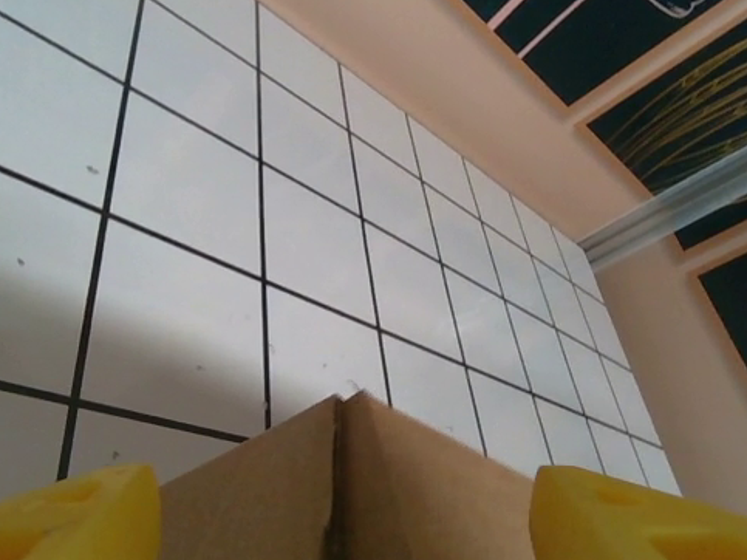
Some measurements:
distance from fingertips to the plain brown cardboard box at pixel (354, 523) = 1.4cm
